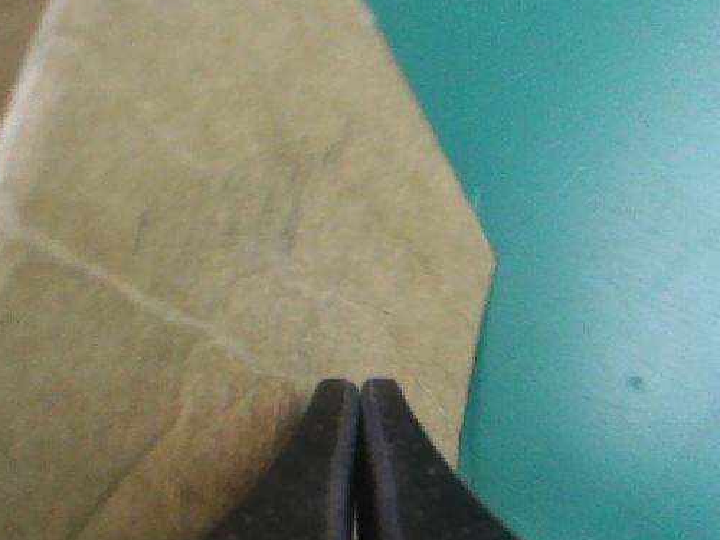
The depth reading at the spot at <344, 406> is 4.2 in.
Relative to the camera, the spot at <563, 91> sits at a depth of 9.6 in.
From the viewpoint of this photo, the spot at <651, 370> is 8.4 in away.
